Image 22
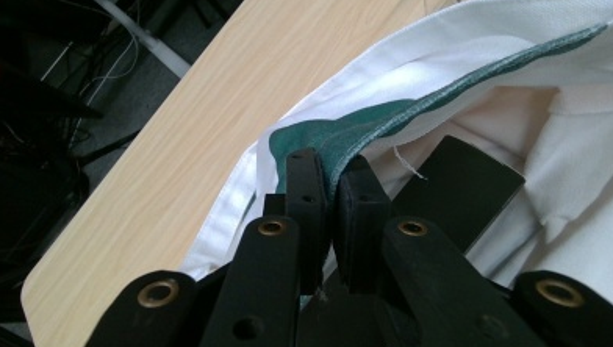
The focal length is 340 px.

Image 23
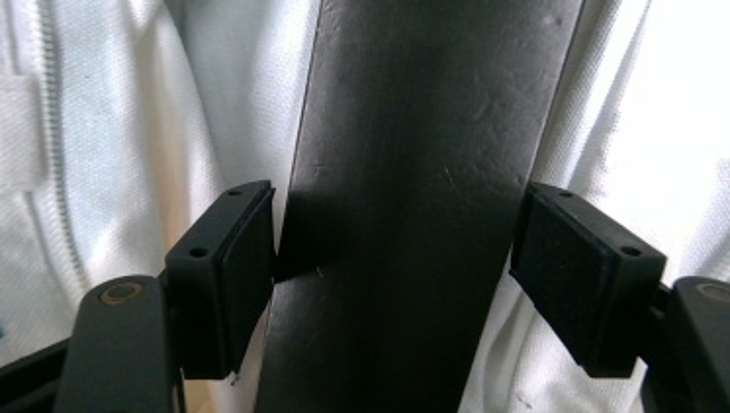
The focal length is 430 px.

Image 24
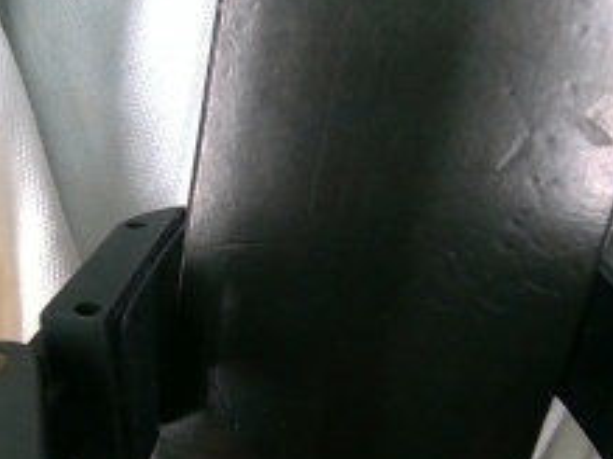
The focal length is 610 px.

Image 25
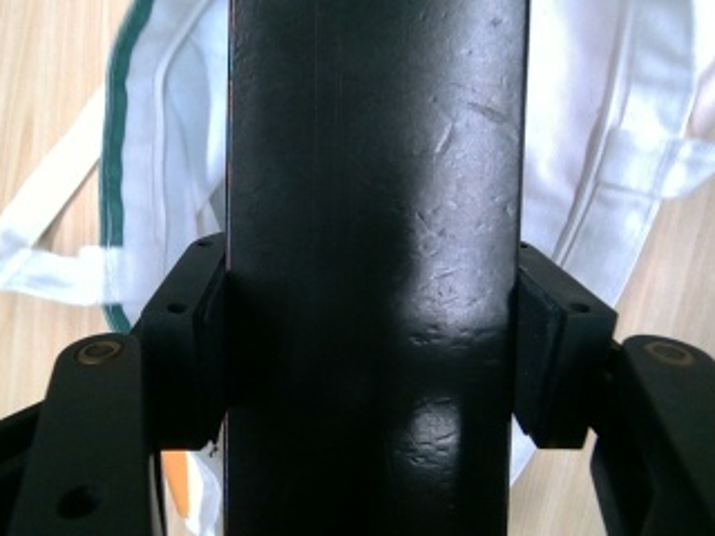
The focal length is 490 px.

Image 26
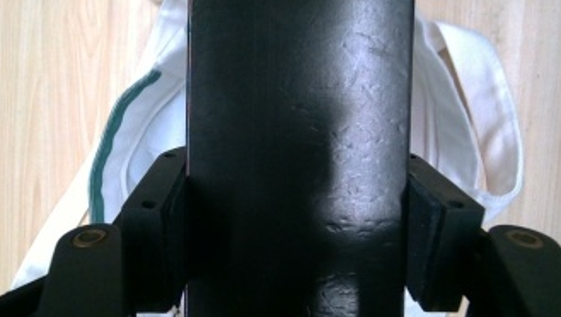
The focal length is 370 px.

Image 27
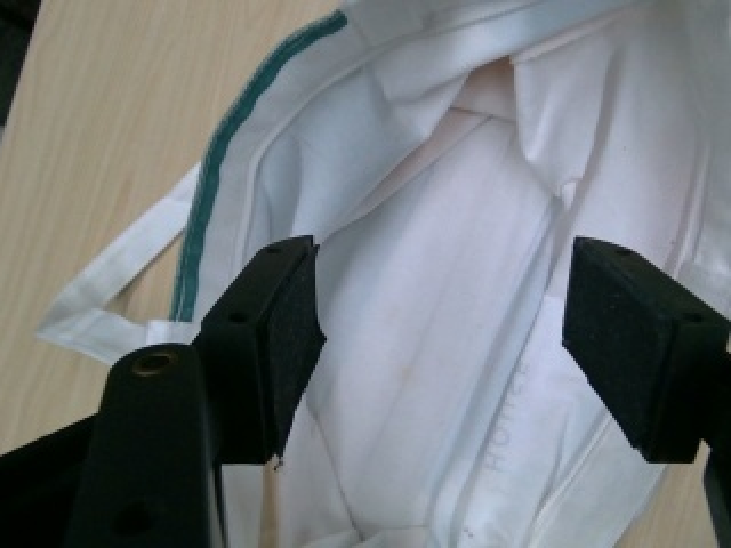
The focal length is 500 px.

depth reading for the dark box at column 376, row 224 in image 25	87 mm.
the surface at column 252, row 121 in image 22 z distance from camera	341 mm.
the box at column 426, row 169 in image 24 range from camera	63 mm.
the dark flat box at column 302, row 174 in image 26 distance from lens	87 mm.
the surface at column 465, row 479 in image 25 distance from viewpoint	89 mm.
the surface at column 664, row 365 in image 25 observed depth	73 mm.
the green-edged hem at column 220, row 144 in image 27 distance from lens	213 mm.
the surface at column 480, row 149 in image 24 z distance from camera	62 mm.
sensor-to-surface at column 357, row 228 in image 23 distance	91 mm.
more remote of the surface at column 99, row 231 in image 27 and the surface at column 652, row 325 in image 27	The surface at column 99, row 231 in image 27.
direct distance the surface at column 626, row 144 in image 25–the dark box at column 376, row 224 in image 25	163 mm.
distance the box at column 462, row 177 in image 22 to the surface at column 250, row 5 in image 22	330 mm.
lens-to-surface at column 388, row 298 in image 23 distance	93 mm.
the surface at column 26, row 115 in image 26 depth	320 mm.
